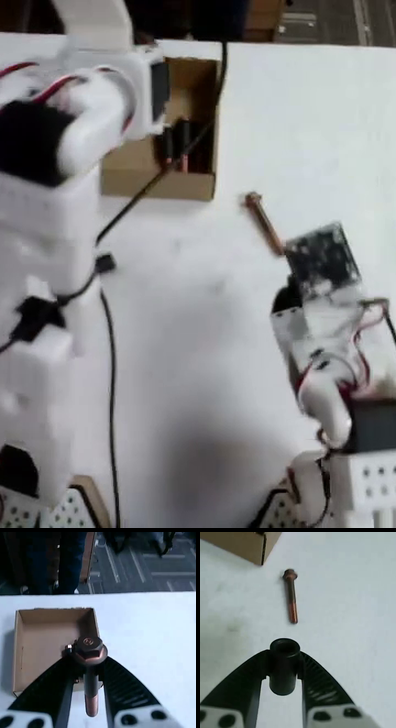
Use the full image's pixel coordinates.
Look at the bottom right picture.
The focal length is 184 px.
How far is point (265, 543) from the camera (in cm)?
23.6
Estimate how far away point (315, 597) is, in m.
0.269
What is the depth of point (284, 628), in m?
0.238
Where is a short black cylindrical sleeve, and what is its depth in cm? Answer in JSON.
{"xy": [284, 672], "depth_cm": 12.6}
